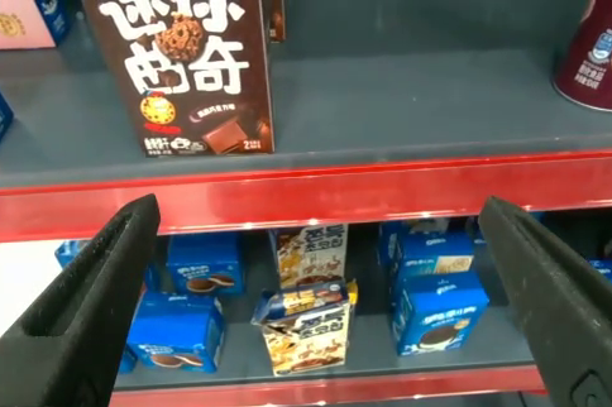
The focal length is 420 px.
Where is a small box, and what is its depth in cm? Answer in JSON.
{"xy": [443, 302], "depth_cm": 49.6}
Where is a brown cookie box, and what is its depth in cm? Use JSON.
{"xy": [183, 48], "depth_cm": 19.4}
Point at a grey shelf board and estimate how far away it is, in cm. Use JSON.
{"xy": [411, 81], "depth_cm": 31.5}
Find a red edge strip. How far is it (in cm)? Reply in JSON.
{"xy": [310, 392], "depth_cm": 55.9}
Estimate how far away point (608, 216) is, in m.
0.65
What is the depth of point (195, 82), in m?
0.21
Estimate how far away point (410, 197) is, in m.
0.23
